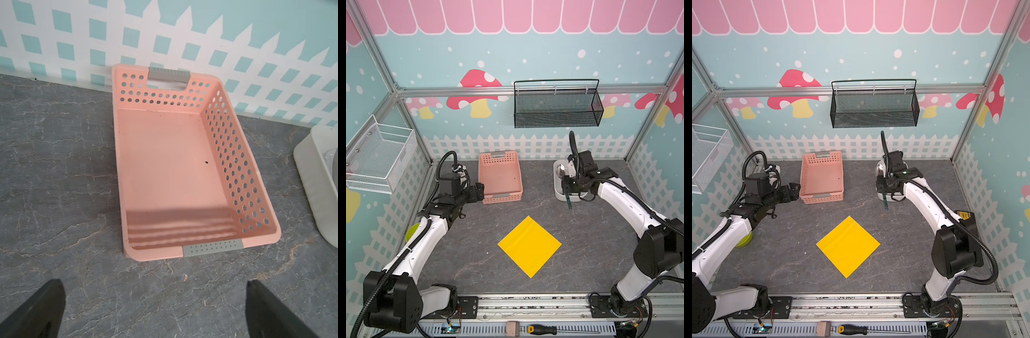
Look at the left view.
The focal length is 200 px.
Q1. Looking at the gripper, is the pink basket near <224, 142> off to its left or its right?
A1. right

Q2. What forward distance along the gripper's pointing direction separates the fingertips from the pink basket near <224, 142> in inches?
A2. 11.9

